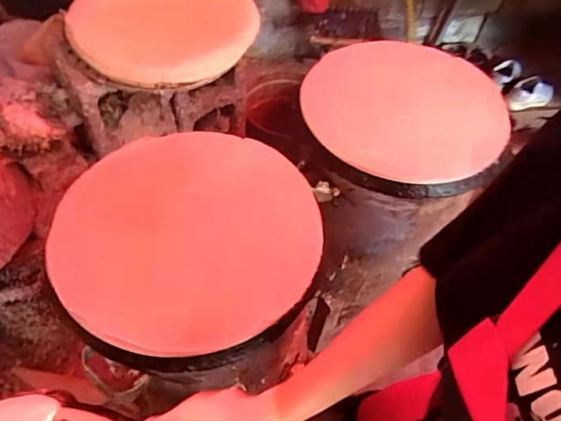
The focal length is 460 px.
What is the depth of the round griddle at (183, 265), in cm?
67.0
